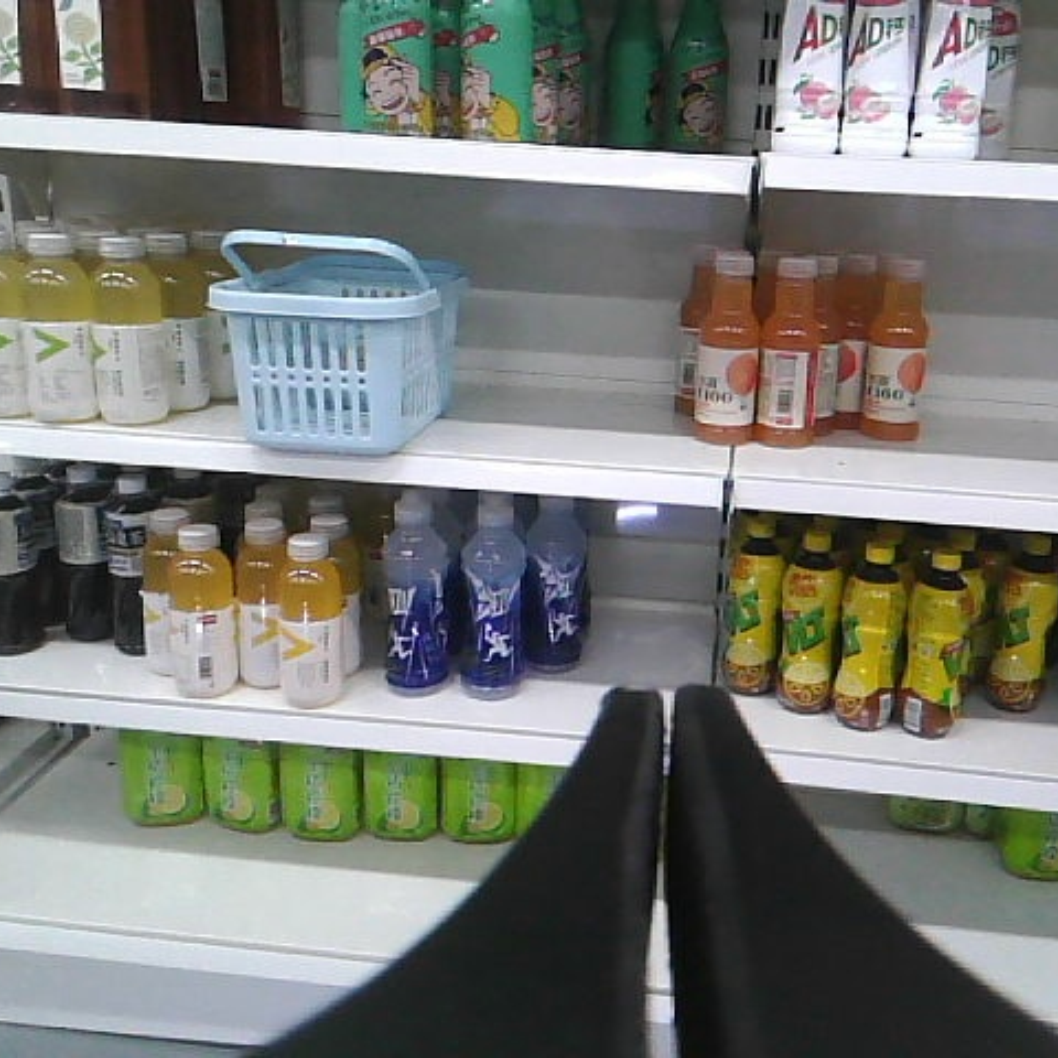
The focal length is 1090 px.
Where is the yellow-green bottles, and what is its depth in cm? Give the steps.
Location: (869, 629)
Opposite edges: (861, 727), (884, 534)
Apparent span = sqrt((884 - 861)**2 + (727 - 534)**2) = 194 px
Real span ~ 21.1 cm
Depth = focal length * real span / apparent span = 1090 * 21.1 / 194 = 118.6 cm
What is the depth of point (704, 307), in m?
1.228
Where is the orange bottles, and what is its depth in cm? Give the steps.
Location: (792, 342)
Opposite edges: (783, 446), (795, 257)
Apparent span = sqrt((795 - 783)**2 + (446 - 257)**2) = 189 px
Real span ~ 19.6 cm
Depth = focal length * real span / apparent span = 1090 * 19.6 / 189 = 113.0 cm
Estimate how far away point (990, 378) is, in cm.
134.4
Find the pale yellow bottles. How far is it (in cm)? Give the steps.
Location: (67, 320)
Opposite edges: (54, 231), (62, 421)
Apparent span = sqrt((62 - 54)**2 + (421 - 231)**2) = 190 px
Real span ~ 18.3 cm
Depth = focal length * real span / apparent span = 1090 * 18.3 / 190 = 105.0 cm
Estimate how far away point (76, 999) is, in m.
1.252
